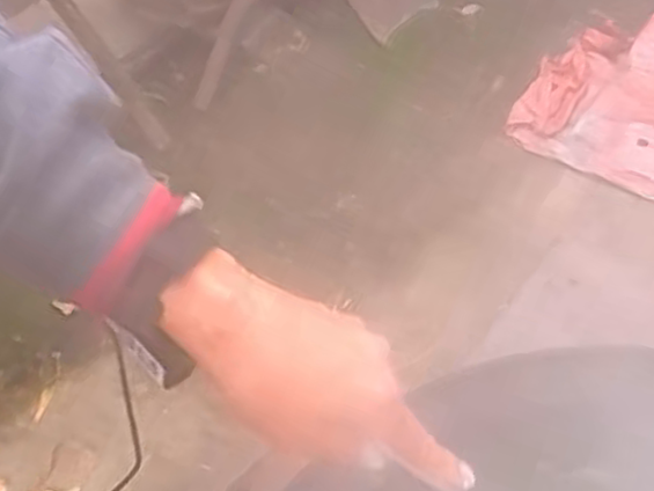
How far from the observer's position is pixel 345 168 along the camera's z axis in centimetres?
182.2

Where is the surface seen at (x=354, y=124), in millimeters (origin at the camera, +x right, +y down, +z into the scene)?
(65, -281, 1839)

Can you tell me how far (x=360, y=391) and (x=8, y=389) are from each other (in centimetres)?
117.7

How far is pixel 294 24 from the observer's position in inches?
73.97

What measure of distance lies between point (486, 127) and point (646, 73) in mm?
358

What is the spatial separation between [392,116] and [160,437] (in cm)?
88.0

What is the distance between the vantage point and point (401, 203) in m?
1.754

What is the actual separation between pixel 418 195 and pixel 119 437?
2.565 feet

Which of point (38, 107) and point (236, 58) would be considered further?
point (236, 58)

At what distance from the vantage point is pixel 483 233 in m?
1.658

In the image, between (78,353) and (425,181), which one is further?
(425,181)

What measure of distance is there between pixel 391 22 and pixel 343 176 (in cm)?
40.8

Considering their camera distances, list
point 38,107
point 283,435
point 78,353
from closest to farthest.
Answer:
point 38,107 < point 283,435 < point 78,353

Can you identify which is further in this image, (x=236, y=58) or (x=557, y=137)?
(x=236, y=58)

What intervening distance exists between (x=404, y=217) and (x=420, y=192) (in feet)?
0.226

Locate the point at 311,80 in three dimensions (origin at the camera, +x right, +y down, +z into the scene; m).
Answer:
(-0.035, -0.390, 1.872)

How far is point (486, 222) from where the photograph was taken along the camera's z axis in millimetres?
1662

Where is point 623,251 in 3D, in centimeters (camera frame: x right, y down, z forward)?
(57.0, 1.3, 151.2)

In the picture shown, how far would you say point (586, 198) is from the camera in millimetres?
1590

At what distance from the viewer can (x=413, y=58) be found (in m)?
1.869

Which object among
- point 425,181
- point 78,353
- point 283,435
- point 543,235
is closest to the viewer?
point 283,435

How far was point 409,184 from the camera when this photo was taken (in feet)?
5.807

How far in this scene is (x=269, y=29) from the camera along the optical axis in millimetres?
1873
